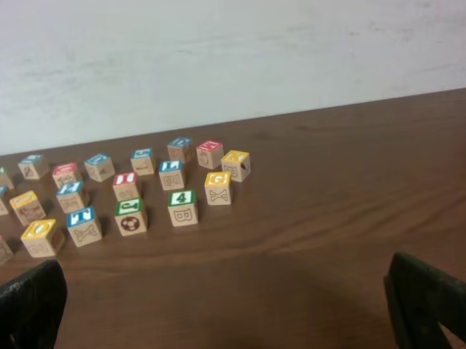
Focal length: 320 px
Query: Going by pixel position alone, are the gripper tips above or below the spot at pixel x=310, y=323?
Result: Above
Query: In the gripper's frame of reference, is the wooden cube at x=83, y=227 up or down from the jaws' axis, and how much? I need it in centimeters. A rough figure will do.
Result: Down 13 centimeters
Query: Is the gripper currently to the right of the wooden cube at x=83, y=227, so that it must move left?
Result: Yes
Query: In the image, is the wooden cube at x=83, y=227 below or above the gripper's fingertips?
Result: Above
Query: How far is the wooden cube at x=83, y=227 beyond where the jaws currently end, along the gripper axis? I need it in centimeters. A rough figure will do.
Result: 22 centimeters
